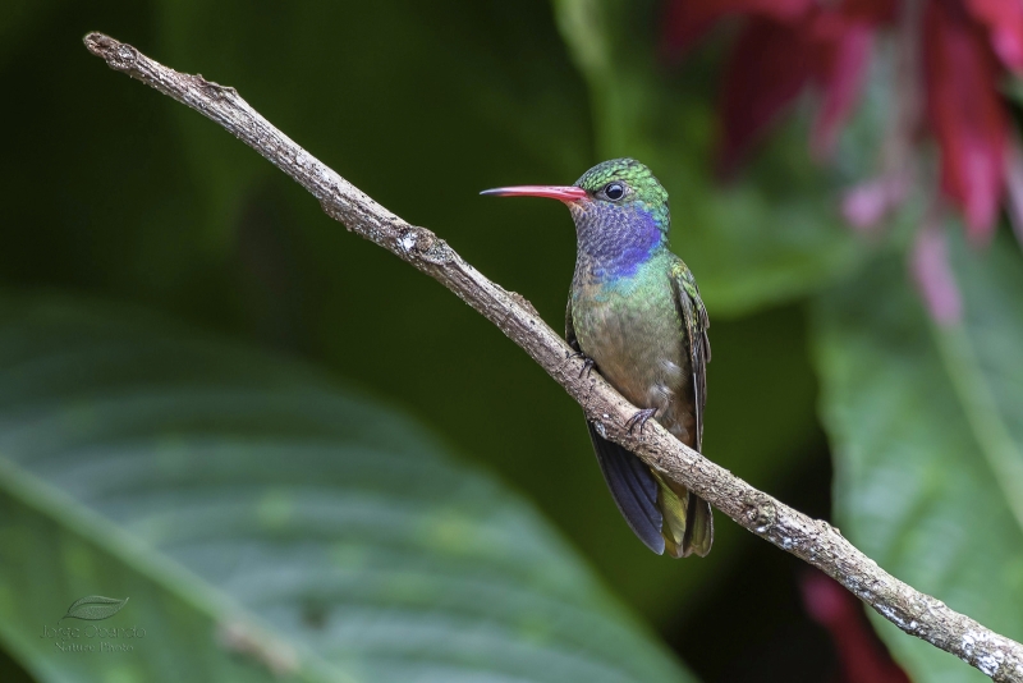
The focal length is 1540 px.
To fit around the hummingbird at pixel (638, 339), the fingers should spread 2.5cm.
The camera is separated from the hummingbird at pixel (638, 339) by 29.7cm.
